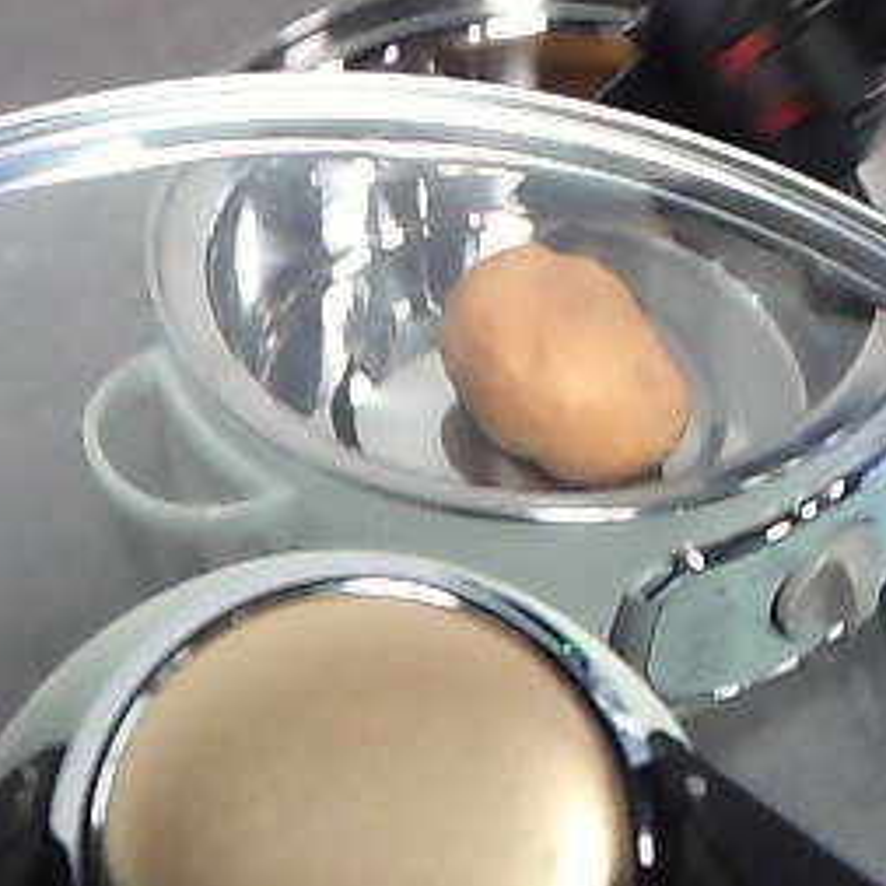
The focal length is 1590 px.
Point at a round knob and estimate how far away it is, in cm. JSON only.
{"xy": [369, 859], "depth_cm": 10.4}
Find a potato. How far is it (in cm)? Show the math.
Pixel: (562, 369)
Opposite edges: (479, 423), (642, 314)
Span in the image = sqrt((642 - 479)^2 + (423 - 314)^2) = 196 px
Physical span ≈ 6.0 cm
Distance = focal length * physical span / span in the image = 1590 * 6.0 / 196 = 48.7 cm
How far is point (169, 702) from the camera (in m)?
0.109
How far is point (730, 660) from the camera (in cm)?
44.9
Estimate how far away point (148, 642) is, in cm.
11.4
